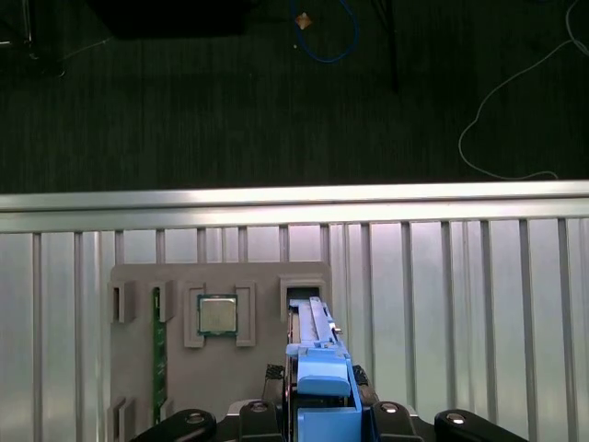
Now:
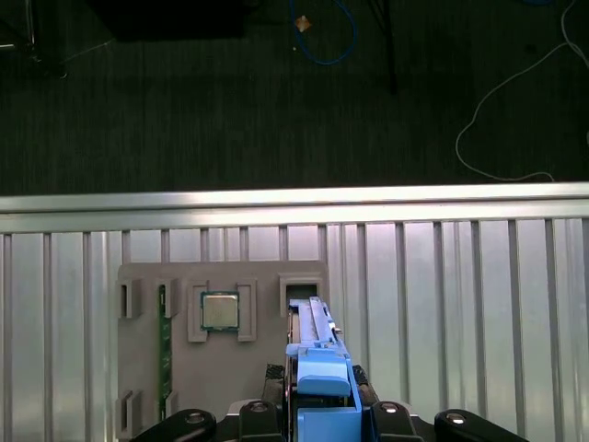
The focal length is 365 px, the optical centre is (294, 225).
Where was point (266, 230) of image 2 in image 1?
[266, 230]
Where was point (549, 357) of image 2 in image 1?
[563, 363]
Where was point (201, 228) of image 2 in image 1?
[197, 228]
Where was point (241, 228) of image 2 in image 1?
[240, 228]
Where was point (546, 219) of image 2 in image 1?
[559, 219]
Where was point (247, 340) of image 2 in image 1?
[245, 345]
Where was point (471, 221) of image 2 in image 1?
[481, 220]
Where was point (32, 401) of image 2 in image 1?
[20, 410]
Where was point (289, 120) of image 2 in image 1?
[290, 118]
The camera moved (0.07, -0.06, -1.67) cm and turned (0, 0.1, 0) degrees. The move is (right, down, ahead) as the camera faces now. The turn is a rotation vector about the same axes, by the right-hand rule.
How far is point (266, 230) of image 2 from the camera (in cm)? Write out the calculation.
In image 1: (266, 230)
Lens distortion: small
Without the rotation = (266, 230) rotated by (0, -0.1, 0) degrees = (265, 230)
Disparity in x = 265 − 266 = -1 px, too small to triangulate
Depth ≈ 36.8 cm
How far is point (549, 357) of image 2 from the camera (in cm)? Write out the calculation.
In image 1: (563, 363)
Lens distortion: small
Without the rotation = (563, 363) rotated by (0, -0.1, 0) degrees = (562, 363)
Disparity in x = 562 − 549 = 13 px
Pixels from centre = 562 − 294 = 268 px
Depth = (focal length × move right − pixels from centre × move ahead) / disparity = (365 × 0.07 − 268 × (-1.67)) / 13 = (25.55 − (-447.56)) / 13 = 473.11 / 13 = 36.4 cm
